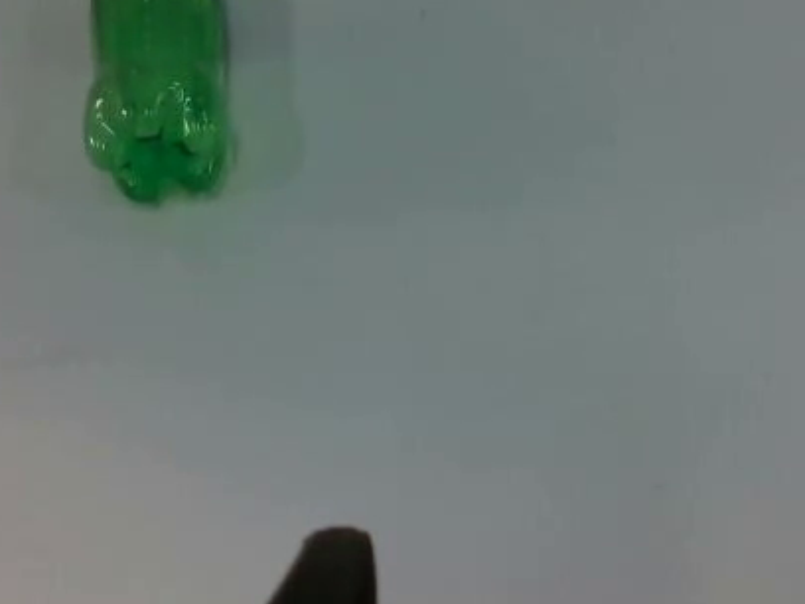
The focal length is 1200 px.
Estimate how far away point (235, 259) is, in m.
0.52
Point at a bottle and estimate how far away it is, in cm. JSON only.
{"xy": [158, 127], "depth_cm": 51.4}
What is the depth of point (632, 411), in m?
0.47
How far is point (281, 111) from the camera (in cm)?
58.4
